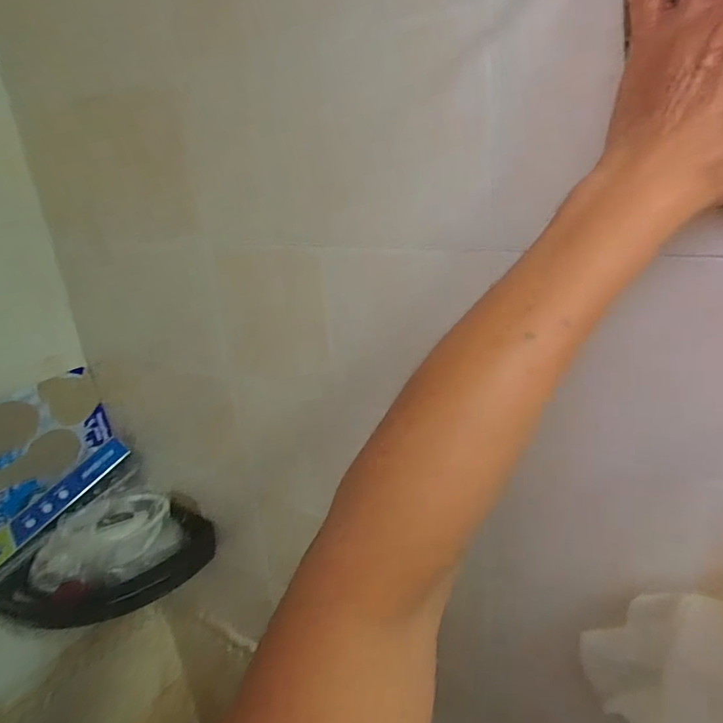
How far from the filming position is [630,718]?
350 mm

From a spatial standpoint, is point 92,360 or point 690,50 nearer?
point 690,50

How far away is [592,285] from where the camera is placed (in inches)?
9.09

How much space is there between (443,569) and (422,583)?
1.0cm

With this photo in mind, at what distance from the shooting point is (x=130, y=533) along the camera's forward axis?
64.2cm

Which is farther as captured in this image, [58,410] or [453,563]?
[58,410]

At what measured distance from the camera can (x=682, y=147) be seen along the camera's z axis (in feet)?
0.765

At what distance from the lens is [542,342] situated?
0.734 feet

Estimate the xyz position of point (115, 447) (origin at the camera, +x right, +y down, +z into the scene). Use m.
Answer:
(-0.338, 0.118, 0.709)

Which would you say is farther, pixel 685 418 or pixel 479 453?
pixel 685 418

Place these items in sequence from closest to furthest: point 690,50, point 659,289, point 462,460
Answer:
point 462,460
point 690,50
point 659,289

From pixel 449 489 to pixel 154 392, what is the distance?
1.984 feet

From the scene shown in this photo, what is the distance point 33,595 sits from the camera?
0.605 metres

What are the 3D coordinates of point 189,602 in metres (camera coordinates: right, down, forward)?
(-0.291, 0.407, 0.871)

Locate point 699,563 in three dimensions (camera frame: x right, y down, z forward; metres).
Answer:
(0.242, 0.145, 0.368)

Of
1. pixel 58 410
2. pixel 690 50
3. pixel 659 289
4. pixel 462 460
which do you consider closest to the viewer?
pixel 462 460

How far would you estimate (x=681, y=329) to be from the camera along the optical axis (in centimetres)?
35.3

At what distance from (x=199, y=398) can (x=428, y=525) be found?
20.89 inches

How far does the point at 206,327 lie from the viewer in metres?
0.607

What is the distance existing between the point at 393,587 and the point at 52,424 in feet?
2.068

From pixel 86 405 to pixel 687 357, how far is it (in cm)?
70.6

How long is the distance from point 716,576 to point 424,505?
290mm

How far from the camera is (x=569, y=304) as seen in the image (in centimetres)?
22.8
